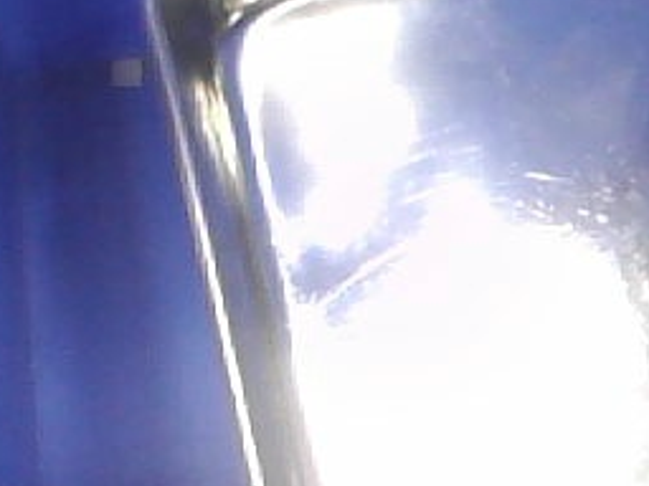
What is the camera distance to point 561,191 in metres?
0.259

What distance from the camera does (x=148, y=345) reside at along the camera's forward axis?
2.602 ft

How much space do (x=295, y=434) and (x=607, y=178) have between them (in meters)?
0.087

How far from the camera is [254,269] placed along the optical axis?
0.239 meters

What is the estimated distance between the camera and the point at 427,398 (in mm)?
240

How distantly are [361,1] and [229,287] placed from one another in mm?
78

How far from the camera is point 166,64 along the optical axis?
0.810 ft

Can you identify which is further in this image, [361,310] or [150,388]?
[150,388]

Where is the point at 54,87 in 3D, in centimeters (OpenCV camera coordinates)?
(-18.2, -10.6, 84.5)

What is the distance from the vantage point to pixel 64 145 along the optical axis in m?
0.854

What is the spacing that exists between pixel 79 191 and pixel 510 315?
2.067 ft

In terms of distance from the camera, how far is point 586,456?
0.778ft

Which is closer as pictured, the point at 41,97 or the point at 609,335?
the point at 609,335

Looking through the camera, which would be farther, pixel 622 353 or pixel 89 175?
pixel 89 175

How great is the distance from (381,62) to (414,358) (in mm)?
66

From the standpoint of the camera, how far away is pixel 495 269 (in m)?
0.251

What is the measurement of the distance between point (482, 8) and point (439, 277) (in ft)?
0.206

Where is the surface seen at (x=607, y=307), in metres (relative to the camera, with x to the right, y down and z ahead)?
(0.056, 0.013, 0.248)

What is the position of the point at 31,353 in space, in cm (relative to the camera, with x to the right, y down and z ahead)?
(-17.5, 6.6, 75.1)

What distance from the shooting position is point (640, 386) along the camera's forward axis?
0.793 ft

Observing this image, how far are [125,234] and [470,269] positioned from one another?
1.960ft
